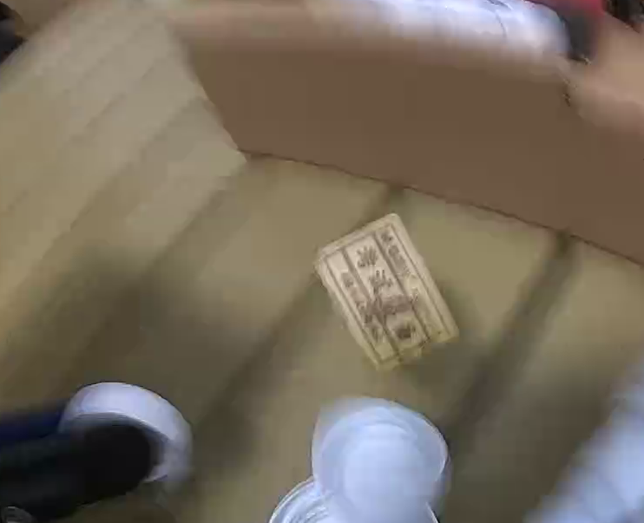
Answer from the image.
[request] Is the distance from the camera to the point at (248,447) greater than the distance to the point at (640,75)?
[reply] no
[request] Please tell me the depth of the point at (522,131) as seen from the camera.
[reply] 13.2 cm
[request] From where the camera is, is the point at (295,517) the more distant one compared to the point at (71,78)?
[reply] no
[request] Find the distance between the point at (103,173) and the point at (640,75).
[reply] 24.1 cm
